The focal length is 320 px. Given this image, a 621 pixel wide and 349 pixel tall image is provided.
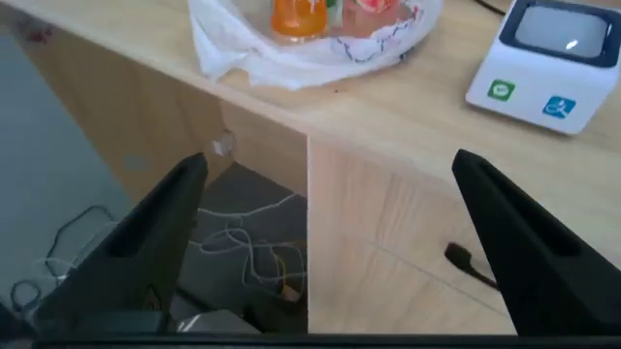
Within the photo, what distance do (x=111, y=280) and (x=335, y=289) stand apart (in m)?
0.635

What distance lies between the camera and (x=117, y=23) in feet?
1.367

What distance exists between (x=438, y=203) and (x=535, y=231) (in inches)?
8.13

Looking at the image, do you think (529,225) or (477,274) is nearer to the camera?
(529,225)

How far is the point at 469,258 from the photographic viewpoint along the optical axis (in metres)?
0.310

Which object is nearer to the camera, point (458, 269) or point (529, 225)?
point (529, 225)

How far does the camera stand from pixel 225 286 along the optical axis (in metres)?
1.198

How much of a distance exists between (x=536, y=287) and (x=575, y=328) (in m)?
0.013

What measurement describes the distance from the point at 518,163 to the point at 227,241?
1181mm

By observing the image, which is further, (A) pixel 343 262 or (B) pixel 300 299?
(B) pixel 300 299

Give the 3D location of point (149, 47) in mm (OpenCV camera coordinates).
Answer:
(-192, -155, 382)

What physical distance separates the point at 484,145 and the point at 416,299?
0.275 metres

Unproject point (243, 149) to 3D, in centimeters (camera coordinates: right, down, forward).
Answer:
(-30.6, -12.2, 149.5)

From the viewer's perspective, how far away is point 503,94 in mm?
287

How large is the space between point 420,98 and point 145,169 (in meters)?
1.106

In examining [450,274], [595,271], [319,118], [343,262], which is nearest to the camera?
[595,271]

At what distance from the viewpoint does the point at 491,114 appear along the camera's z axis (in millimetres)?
304

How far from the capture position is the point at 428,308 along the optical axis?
46.4cm

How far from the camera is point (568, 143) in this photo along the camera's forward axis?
282 mm

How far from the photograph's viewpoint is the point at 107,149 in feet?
3.270

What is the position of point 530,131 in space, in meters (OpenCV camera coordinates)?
(0.207, -0.041, 0.292)

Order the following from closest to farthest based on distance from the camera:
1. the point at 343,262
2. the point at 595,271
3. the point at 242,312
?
the point at 595,271 → the point at 343,262 → the point at 242,312

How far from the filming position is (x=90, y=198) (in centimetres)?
127.8
